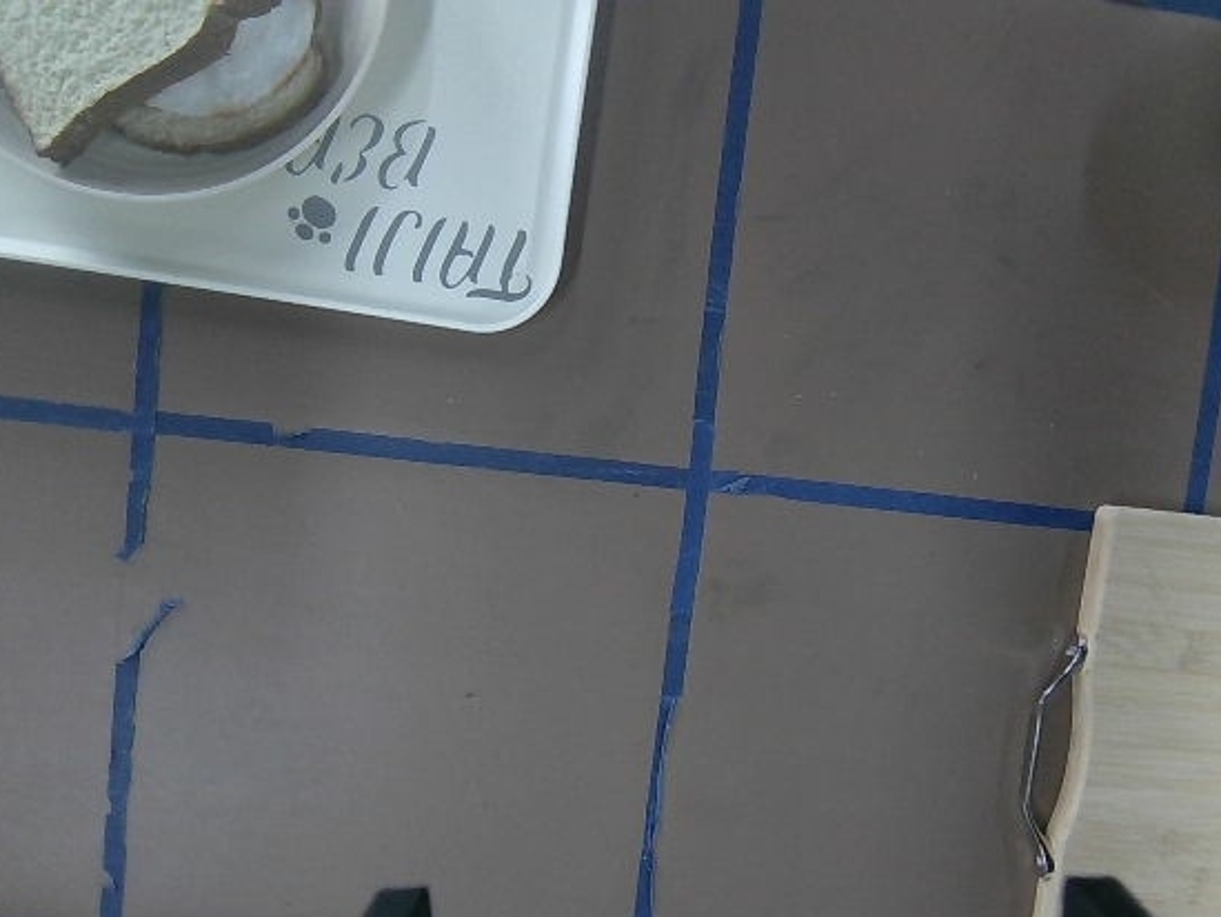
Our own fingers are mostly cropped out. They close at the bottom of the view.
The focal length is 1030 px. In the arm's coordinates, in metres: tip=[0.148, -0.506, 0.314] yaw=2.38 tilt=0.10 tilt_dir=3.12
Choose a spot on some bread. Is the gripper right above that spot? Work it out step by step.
Bread: pixel (78, 61)
Where the gripper would land: (639, 631)
Offset right in the picture ≈ -0.219 m
Offset up in the picture ≈ 0.238 m
Picture right, in the arm's axes = (cos(yaw), sin(yaw)) = (cos(2.38), sin(2.38)) = (-0.724, 0.690)
Picture up, in the arm's axes = (-sin(yaw), cos(yaw)) = (-0.690, -0.724)
Move = offset right × picture right + offset up × picture up = -0.219 × (-0.724, 0.690) + 0.238 × (-0.690, -0.724) = (-0.006, -0.323) m
Goal = tip + move = (0.148, -0.506) + (-0.006, -0.323) = (0.142, -0.829) m
Length of the move = √((-0.006)² + (-0.323)²) = 0.323 m
Lined up (within 0.02 m)? 0.323 ≥ 0.02, so no
